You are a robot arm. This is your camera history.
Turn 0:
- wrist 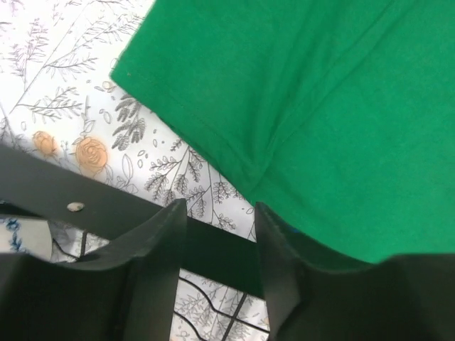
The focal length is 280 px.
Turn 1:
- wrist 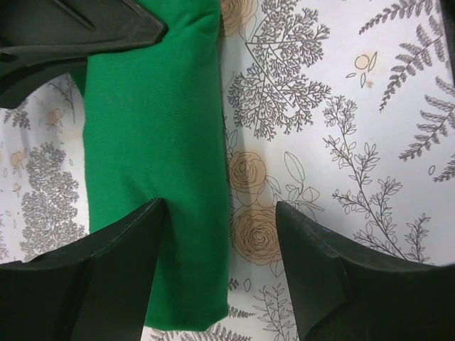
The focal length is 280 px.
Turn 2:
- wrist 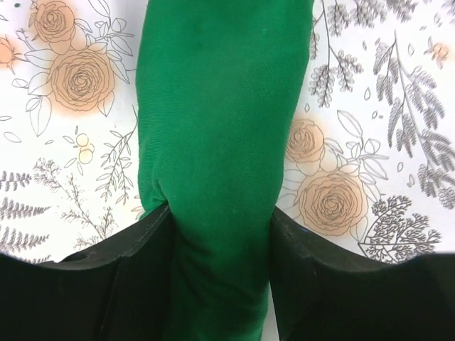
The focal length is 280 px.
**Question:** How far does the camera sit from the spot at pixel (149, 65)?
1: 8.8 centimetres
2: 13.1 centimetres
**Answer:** 2

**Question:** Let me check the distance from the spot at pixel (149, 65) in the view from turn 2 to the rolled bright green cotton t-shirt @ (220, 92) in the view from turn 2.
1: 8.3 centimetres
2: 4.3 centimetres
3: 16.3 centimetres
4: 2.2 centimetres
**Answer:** 2

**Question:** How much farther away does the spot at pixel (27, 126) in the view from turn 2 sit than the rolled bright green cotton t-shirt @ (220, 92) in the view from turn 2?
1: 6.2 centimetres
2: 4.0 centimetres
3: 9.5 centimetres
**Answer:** 1

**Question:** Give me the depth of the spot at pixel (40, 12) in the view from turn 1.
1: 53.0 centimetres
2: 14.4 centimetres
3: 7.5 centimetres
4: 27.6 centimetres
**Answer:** 2

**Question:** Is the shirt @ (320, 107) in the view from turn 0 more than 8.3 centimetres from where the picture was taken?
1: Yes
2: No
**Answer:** 1

